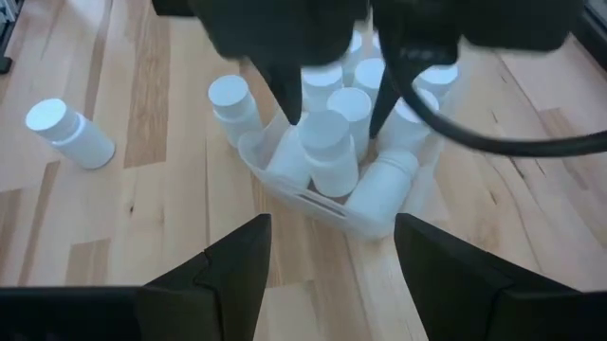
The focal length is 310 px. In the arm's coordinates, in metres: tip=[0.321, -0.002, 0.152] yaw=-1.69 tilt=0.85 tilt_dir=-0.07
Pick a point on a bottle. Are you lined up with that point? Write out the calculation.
Bottle: at (70, 133)
Where the gripper would land if lowered straight down: (329, 287)
Error right in the picture ≈ -0.235 m
Error up in the picture ≈ 0.128 m
Picture right, in the arm's axes = (cos(yaw), sin(yaw)) = (cos(-1.69), sin(-1.69)) = (-0.119, -0.993)
Picture up, in the arm's axes = (-sin(yaw), cos(yaw)) = (0.993, -0.119)
Move = error right × picture right + error up × picture up = -0.235 × (-0.119, -0.993) + 0.128 × (0.993, -0.119) = (0.155, 0.218) m
Goal = tip + move = (0.321, -0.002) + (0.155, 0.218) = (0.476, 0.216) m
Length of the move = √(0.155² + 0.218²) = 0.267 m
Lined up (within 0.02 m)? 0.267 ≥ 0.02, so no
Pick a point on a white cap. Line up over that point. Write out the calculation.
White cap: at (51, 119)
Where the gripper would land if lowered straight down: (329, 287)
Error right in the picture ≈ -0.241 m
Error up in the picture ≈ 0.131 m
Picture right, in the arm's axes = (cos(yaw), sin(yaw)) = (cos(-1.69), sin(-1.69)) = (-0.119, -0.993)
Picture up, in the arm's axes = (-sin(yaw), cos(yaw)) = (0.993, -0.119)
Move = error right × picture right + error up × picture up = -0.241 × (-0.119, -0.993) + 0.131 × (0.993, -0.119) = (0.159, 0.224) m
Goal = tip + move = (0.321, -0.002) + (0.159, 0.224) = (0.480, 0.222) m
Length of the move = √(0.159² + 0.224²) = 0.275 m
Lined up before moving (within 0.02 m)? 0.275 ≥ 0.02, so no
